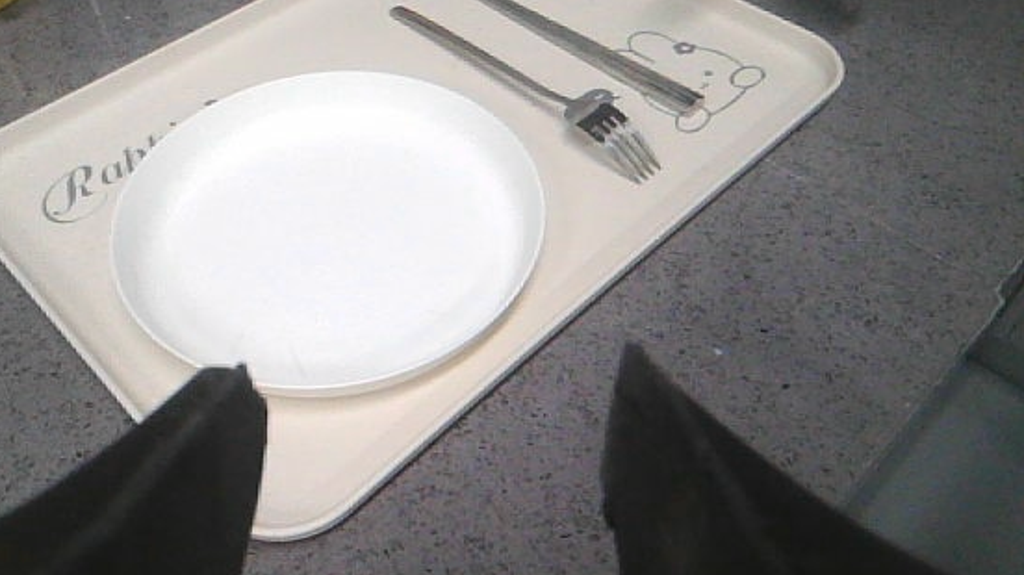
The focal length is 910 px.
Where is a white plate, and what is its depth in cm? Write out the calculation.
Pixel: (329, 229)
Endpoints: (114, 233), (542, 233)
Size in the image = 542 - 114 = 428 px
Real size ≈ 18.1 cm
Distance from the camera = focal length * real size / size in the image = 910 * 18.1 / 428 = 38.5 cm
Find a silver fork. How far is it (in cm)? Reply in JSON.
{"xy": [588, 112], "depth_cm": 43.7}
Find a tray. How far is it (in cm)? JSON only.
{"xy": [36, 186], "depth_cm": 42.9}
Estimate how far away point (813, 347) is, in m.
0.360
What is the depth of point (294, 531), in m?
0.305
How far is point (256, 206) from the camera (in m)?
0.414
